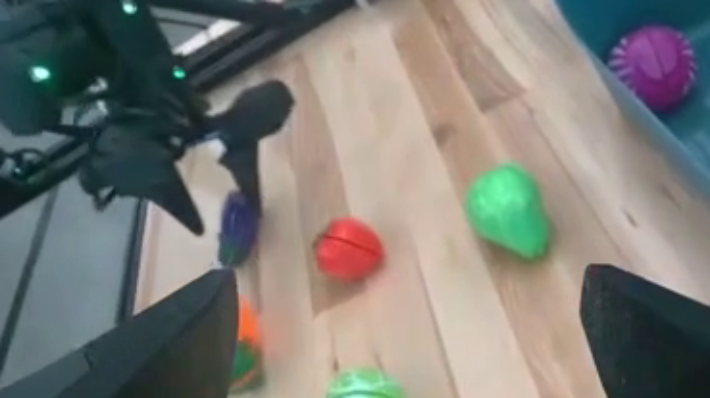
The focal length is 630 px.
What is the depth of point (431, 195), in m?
0.48
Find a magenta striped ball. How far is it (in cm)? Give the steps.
Pixel: (651, 62)
Opposite edges: (627, 35), (688, 91)
Size in the image = sqrt((688 - 627)^2 + (91 - 35)^2) = 83 px
Actual size ≈ 5.2 cm
Distance = focal length * actual size / size in the image = 630 * 5.2 / 83 = 39.5 cm
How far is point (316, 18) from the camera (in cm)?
73.7
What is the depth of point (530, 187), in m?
0.39
